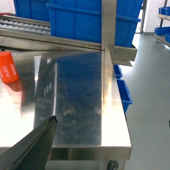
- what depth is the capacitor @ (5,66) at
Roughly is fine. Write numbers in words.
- forty centimetres
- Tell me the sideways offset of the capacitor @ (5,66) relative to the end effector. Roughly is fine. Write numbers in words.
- left by twenty-eight centimetres
